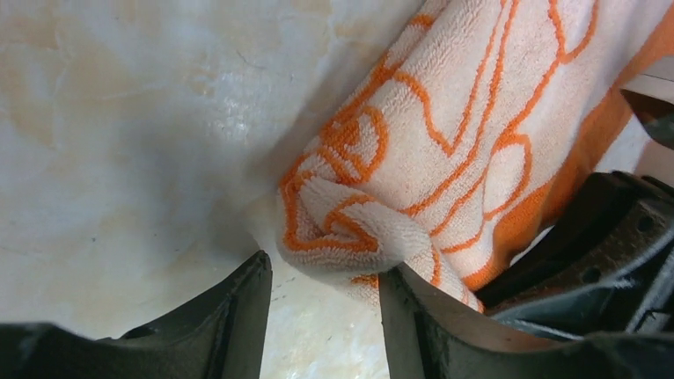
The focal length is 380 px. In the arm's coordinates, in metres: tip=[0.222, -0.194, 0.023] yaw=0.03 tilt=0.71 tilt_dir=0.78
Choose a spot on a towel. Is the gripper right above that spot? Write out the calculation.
Towel: at (444, 166)
Going straight down, the gripper lands at: (323, 260)
Error right in the image ≈ 0.057 m
Error up in the image ≈ 0.031 m
Image right, in the arm's axes = (cos(yaw), sin(yaw)) = (cos(0.03), sin(0.03)) = (1.000, 0.030)
Image up, in the arm's axes = (-sin(yaw), cos(yaw)) = (-0.030, 1.000)
Move = error right × image right + error up × image up = 0.057 × (1.000, 0.030) + 0.031 × (-0.030, 1.000) = (0.056, 0.033) m
Target = tip + move = (0.222, -0.194) + (0.056, 0.033) = (0.278, -0.161) m
Length of the move = √(0.056² + 0.033²) = 0.065 m
Lined up (within 0.02 m)? 0.065 ≥ 0.02, so no
